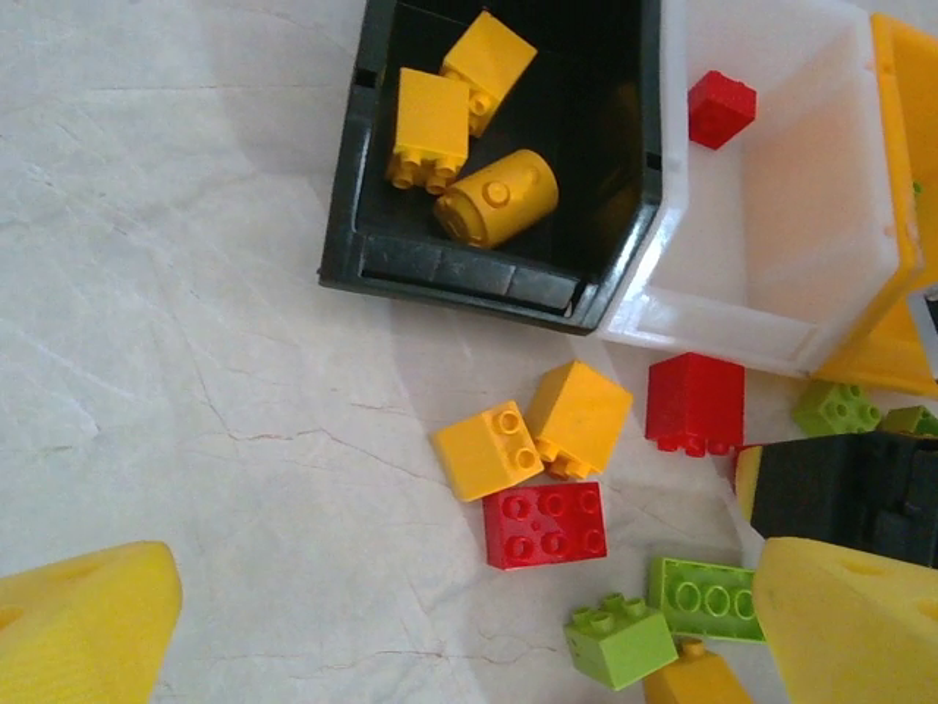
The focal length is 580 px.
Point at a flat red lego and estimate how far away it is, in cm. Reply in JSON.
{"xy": [545, 524], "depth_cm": 23.9}
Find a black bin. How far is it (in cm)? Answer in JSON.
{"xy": [440, 272], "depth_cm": 23.1}
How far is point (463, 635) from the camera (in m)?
0.236
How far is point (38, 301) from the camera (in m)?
0.218
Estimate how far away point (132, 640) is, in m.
0.082
